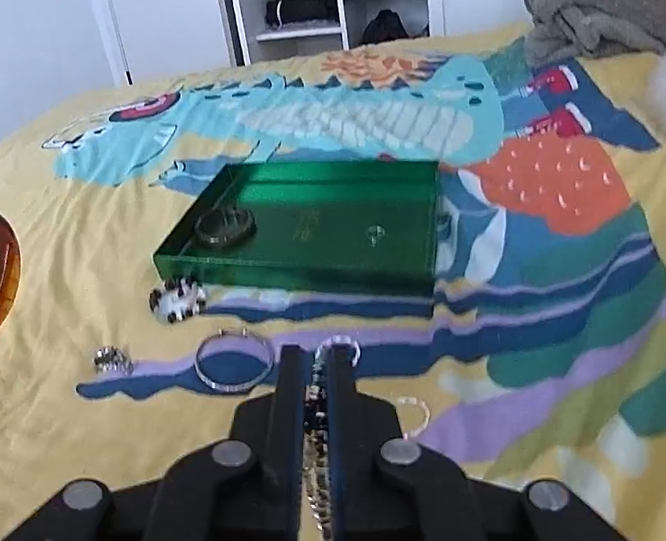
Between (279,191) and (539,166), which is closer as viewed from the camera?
(539,166)

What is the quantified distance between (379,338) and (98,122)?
3.274 feet

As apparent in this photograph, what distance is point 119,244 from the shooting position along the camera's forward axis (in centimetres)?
59.6

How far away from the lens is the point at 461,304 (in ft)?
1.403

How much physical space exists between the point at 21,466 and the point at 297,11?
181.5 cm

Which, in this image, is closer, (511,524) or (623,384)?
(511,524)

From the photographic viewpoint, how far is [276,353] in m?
0.431

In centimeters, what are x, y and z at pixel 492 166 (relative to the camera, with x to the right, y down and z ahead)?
(21.5, -13.6, 60.9)

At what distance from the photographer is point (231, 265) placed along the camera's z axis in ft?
1.590

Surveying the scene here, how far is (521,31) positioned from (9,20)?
2.239 m

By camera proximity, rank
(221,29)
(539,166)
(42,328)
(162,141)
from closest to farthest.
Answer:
(42,328) < (539,166) < (162,141) < (221,29)

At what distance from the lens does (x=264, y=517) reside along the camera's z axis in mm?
71

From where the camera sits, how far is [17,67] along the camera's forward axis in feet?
6.018

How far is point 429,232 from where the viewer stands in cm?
53.2

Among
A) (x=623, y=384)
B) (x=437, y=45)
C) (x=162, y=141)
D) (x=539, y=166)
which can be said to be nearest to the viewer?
(x=623, y=384)

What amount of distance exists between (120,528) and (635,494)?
0.289 meters

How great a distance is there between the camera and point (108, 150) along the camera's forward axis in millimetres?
874

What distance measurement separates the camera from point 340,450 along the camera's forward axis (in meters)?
0.086

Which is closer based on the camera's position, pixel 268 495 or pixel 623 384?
pixel 268 495

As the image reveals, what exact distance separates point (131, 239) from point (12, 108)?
6.360ft

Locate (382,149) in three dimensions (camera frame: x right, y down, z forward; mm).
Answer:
(72, -173, 676)

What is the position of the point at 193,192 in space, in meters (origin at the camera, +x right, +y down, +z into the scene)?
(-0.201, -0.110, 0.668)

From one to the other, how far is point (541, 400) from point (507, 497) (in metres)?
0.295
